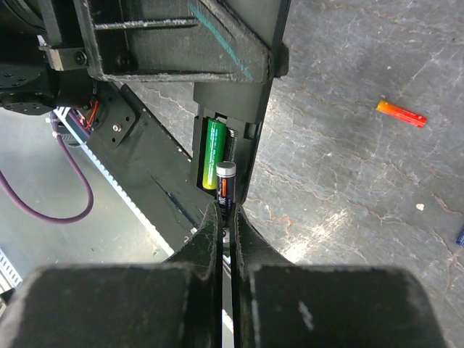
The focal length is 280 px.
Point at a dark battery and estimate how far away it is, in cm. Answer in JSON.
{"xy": [226, 170], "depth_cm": 13.2}
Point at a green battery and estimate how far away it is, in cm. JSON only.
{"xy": [216, 128], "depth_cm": 14.5}
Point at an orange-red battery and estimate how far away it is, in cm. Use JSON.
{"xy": [399, 112], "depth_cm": 25.8}
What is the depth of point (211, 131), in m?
0.147
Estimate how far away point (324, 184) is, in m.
0.304
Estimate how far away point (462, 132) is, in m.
0.249
